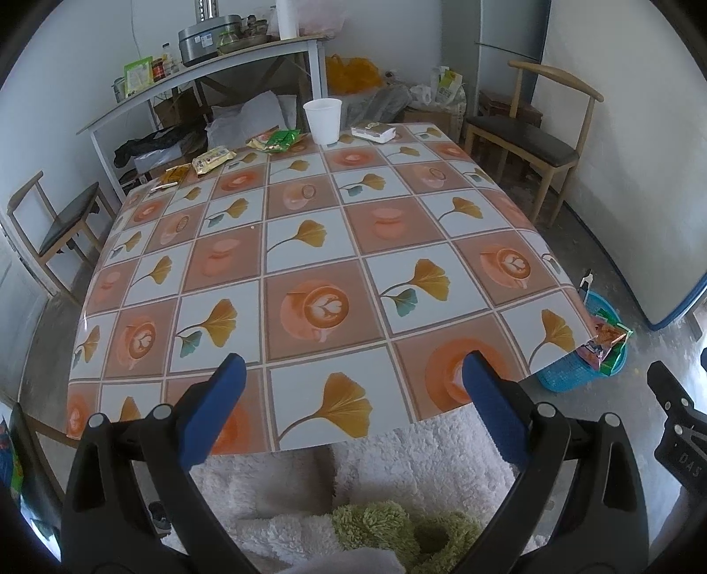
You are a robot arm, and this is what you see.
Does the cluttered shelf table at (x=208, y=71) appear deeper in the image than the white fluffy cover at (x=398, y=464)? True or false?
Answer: True.
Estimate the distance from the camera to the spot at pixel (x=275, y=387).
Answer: The camera is 18.8 cm from the spot at pixel (x=275, y=387).
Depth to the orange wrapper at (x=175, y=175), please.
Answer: Estimated at 45.5 cm.
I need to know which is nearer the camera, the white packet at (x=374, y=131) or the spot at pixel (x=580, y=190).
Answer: The white packet at (x=374, y=131) is nearer.
